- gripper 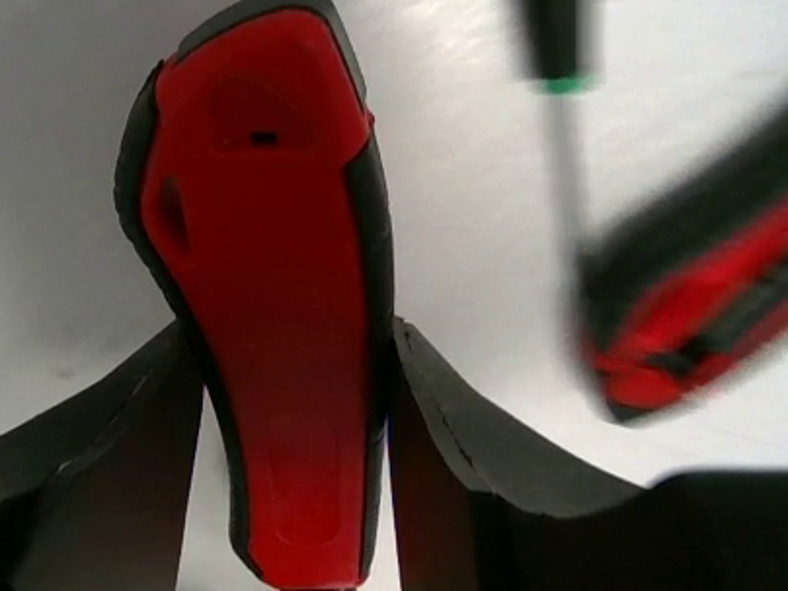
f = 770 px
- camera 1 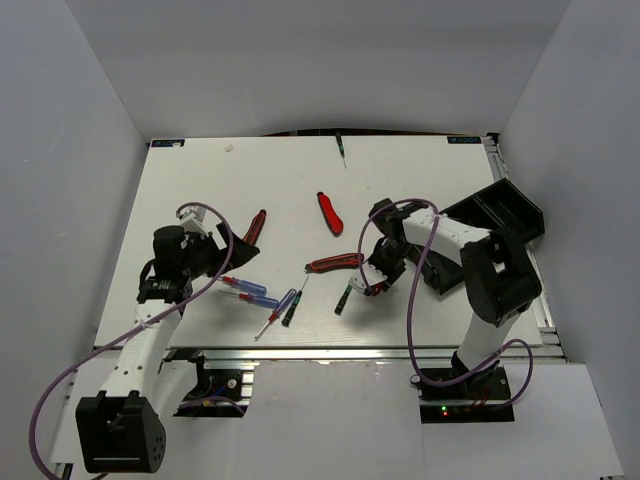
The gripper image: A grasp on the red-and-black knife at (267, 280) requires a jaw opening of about 3.4 cm.
